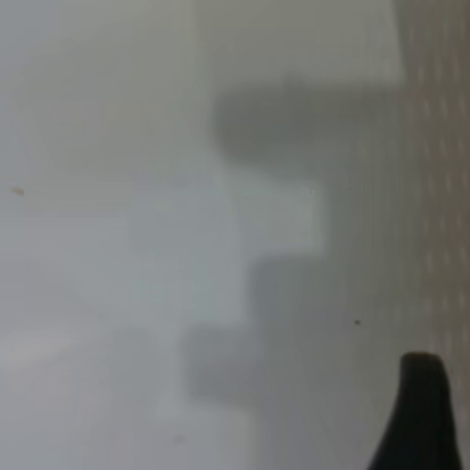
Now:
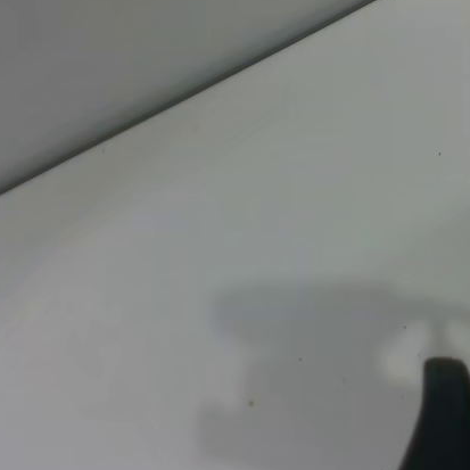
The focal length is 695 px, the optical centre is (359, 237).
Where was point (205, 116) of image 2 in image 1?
out of view
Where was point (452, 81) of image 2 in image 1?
out of view
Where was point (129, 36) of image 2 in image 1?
out of view
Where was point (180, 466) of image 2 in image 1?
out of view
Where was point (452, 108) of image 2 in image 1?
out of view
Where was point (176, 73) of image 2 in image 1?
out of view
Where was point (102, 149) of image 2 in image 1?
out of view
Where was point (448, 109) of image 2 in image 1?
out of view
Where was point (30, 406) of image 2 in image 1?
out of view
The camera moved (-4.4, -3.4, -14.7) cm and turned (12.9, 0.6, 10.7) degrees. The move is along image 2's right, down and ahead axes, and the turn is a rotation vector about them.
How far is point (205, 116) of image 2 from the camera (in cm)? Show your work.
Same point in image 1: out of view, so can't triangulate
Depth by eye ~ 40.7 cm
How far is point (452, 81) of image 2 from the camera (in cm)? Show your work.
Same point in image 1: out of view, so can't triangulate
Depth by eye ~ 41.4 cm
